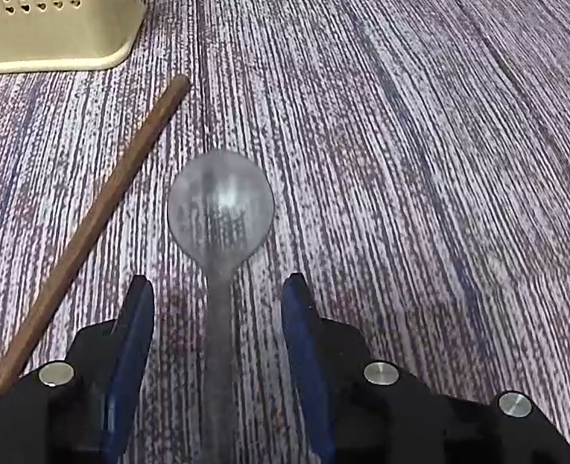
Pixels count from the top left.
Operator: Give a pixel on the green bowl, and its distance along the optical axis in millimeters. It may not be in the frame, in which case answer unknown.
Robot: unknown
Operator: At which pixel can you see the spoon, and how far away, in millimeters? It may not be in the frame, in which case answer unknown.
Robot: (220, 204), 158 mm
Operator: what is distance of point (532, 218) to the camera
Report lengths in millimeters. Digits only.
Robot: 166
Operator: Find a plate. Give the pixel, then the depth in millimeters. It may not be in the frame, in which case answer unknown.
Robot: unknown
